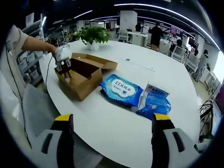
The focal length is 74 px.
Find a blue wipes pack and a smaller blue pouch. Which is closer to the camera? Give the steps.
Blue wipes pack: pixel (120, 89), depth ≈ 31.1 cm
Smaller blue pouch: pixel (154, 104), depth ≈ 22.7 cm
Depths: 22.7 < 31.1
Closer to the camera: smaller blue pouch
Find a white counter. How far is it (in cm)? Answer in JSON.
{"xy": [115, 122], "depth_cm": 24.0}
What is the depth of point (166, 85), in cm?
37.1
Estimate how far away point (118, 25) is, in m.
4.368
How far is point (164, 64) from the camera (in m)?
0.564
